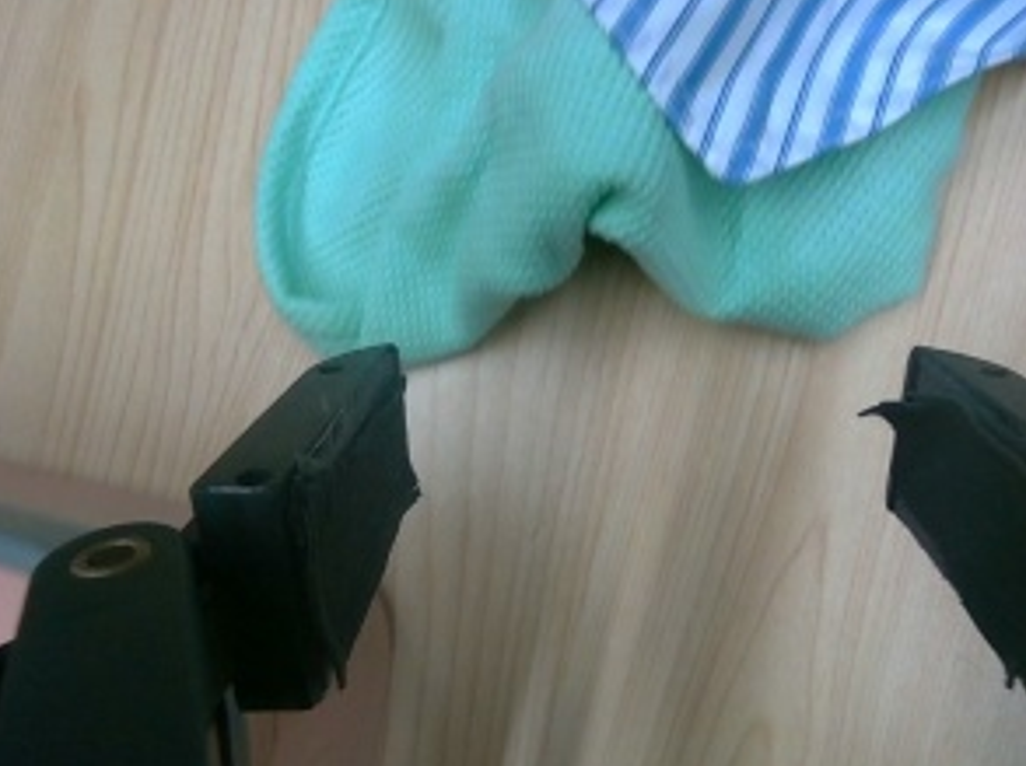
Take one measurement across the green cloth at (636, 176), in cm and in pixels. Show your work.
Physical size ≈ 17.0 cm
Edge pixels: (264, 176), (943, 176)
Apparent size = 943 − 264 = 679 px
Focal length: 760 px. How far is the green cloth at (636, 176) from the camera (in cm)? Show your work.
Distance = focal length × physical size / apparent size = 760 × 17.0 / 679 = 19.0 cm
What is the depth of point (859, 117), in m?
0.167
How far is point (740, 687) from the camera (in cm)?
18.0
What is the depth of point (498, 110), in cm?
16.5
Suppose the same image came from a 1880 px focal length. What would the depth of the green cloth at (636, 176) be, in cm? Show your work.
Distance = focal length × physical size / apparent size = 1880 × 17.0 / 679 = 47.1 cm
